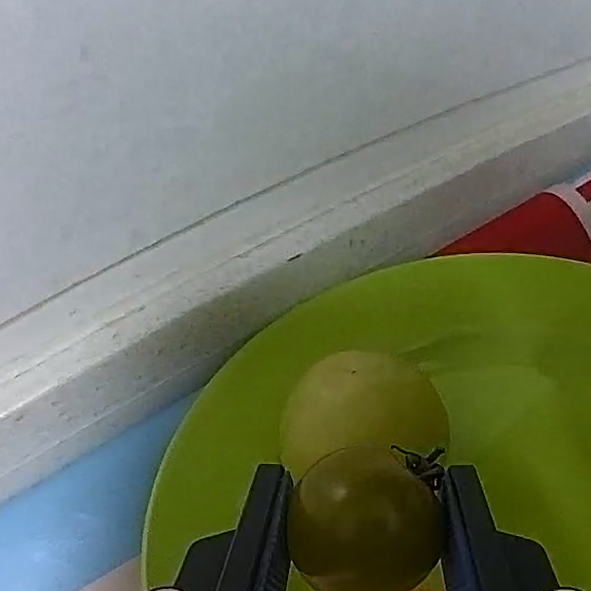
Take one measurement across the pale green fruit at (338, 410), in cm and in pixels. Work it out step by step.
True size ≈ 4.5 cm
Endpoints: (280, 423), (436, 389)
Size in the image = sqrt((436 - 280)^2 + (423 - 389)^2) = 160 px
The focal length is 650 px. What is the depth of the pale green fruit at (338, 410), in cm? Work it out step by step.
Distance from the camera = focal length * true size / size in the image = 650 * 4.5 / 160 = 18.3 cm
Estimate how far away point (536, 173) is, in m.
0.290
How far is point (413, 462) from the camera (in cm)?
11.5
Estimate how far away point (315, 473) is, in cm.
10.9
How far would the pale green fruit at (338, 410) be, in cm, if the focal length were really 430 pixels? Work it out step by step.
Distance from the camera = focal length * true size / size in the image = 430 * 4.5 / 160 = 12.1 cm
